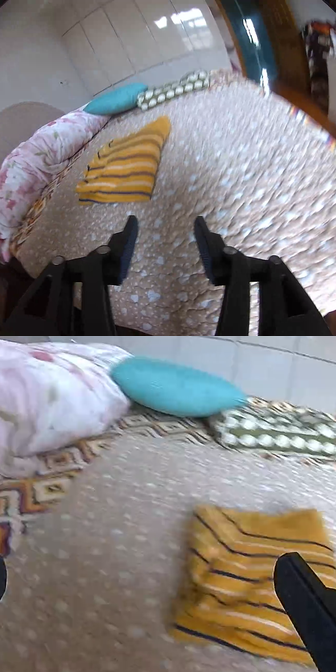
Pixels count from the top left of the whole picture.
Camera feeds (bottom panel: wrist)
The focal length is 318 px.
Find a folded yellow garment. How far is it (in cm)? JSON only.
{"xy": [252, 581], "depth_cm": 35.7}
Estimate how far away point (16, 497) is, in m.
0.574
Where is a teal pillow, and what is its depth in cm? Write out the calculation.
Position in the image: (175, 387)
Edge pixels: (110, 373), (241, 406)
Span in pixels = √((241 − 110)² + (406 − 373)²) = 135 px
Physical span ≈ 39.9 cm
Distance from the camera = focal length × physical span / span in pixels = 318 × 39.9 / 135 = 94.0 cm
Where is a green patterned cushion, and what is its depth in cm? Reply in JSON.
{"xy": [283, 428], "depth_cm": 87.3}
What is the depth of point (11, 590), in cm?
36.8
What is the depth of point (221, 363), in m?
2.209
